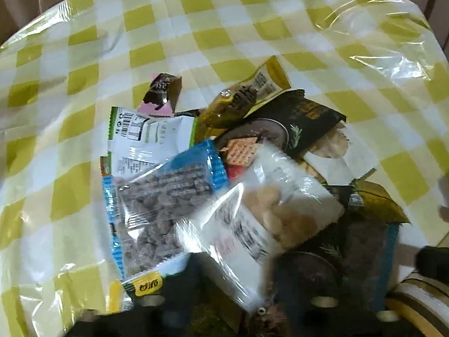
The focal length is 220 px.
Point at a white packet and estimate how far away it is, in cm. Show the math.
Pixel: (275, 207)
Endpoints: (208, 275), (308, 175)
Apparent span = √((308 − 208)² + (275 − 175)²) = 141 px
Actual span ≈ 8.0 cm
Depth = focal length × actual span ÷ apparent span = 220 × 8.0 ÷ 141 = 12.5 cm
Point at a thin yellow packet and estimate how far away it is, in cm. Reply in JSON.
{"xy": [233, 103], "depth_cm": 14.9}
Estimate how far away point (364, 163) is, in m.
0.197
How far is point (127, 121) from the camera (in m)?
0.147
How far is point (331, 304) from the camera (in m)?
0.068
